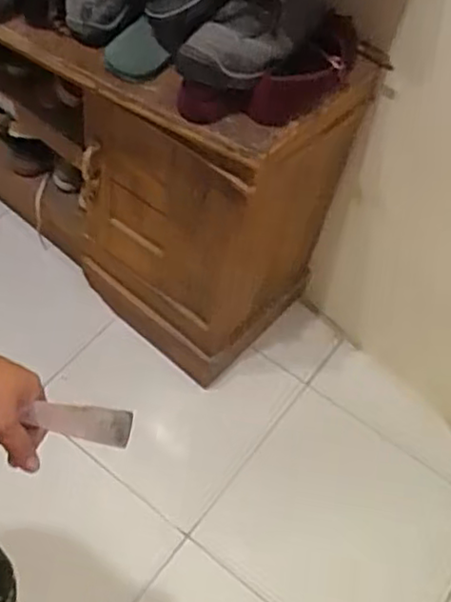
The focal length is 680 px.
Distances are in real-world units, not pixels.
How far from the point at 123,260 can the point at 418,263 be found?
0.543m

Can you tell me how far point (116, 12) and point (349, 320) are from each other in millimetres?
799

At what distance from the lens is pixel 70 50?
93.8 cm

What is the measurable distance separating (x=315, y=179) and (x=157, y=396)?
0.561m

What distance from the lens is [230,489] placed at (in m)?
1.334

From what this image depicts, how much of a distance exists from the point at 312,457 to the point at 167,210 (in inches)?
22.04

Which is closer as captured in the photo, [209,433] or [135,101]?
[135,101]

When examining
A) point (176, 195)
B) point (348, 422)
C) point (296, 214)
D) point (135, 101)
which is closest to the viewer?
point (135, 101)

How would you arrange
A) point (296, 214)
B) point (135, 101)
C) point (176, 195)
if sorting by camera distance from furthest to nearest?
point (296, 214) > point (176, 195) > point (135, 101)

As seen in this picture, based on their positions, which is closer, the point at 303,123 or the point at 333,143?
the point at 303,123

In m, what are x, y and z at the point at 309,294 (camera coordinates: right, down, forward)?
(0.168, -0.013, 1.440)

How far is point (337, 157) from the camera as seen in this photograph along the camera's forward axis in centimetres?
111.7

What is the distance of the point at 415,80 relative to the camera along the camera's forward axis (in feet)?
3.493

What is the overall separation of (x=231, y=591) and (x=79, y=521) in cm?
27.3

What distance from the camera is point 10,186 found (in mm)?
1355

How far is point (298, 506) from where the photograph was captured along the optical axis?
1307mm

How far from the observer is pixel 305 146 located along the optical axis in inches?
38.93

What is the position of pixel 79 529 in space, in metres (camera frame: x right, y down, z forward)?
(-0.245, 0.382, 1.120)

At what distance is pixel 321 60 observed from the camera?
2.971ft

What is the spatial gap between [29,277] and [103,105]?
1.792ft

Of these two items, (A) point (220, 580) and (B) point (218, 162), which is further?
(A) point (220, 580)

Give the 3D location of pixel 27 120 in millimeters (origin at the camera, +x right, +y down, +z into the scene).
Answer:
(-355, -323, 1187)

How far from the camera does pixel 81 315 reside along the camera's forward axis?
1.405 metres
